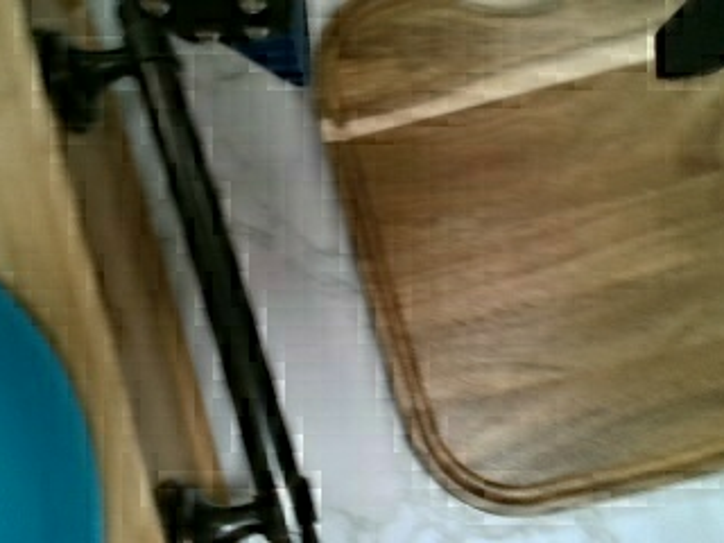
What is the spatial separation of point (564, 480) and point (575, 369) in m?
0.057

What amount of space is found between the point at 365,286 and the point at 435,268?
0.132ft

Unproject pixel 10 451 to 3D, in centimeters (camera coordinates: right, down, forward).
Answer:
(-12.8, 6.6, 25.2)

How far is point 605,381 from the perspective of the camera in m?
0.374

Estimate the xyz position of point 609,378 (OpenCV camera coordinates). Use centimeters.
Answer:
(13.1, 5.7, 37.4)

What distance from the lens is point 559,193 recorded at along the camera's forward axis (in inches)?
15.50

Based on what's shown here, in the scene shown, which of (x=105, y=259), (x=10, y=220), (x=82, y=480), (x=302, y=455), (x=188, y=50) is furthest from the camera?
(x=188, y=50)

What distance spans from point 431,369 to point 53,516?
0.200 m

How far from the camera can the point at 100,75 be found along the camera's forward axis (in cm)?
33.1

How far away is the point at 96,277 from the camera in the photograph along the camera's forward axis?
0.279 meters

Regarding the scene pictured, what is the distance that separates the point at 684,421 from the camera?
1.213 ft

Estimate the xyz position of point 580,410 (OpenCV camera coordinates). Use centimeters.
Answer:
(11.4, 7.3, 37.2)

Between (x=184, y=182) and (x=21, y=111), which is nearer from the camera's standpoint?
(x=21, y=111)

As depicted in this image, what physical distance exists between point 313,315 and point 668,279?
195mm

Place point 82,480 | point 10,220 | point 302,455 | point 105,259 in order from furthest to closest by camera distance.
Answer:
1. point 302,455
2. point 105,259
3. point 10,220
4. point 82,480

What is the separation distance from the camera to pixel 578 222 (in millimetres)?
390

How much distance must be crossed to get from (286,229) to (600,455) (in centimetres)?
21.0

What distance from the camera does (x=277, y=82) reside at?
42.3 centimetres

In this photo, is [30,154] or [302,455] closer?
[30,154]

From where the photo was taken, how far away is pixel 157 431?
0.299m

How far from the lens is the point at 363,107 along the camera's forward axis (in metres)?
0.406

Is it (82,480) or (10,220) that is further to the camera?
(10,220)

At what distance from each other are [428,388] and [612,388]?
0.315 feet
